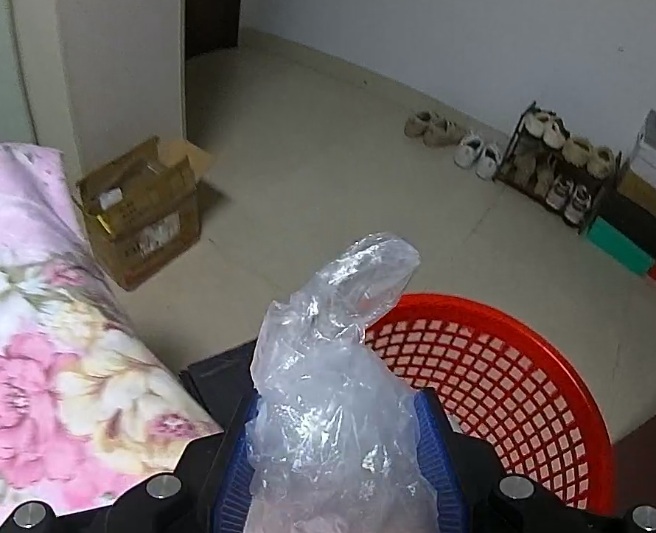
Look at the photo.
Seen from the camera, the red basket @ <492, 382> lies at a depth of 31 centimeters.
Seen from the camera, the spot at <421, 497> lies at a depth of 9 centimeters.
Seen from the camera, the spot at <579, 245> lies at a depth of 146 centimeters.
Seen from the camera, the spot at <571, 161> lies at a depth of 139 centimeters.
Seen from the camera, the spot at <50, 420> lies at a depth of 18 centimeters.
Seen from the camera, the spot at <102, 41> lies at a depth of 78 centimeters.
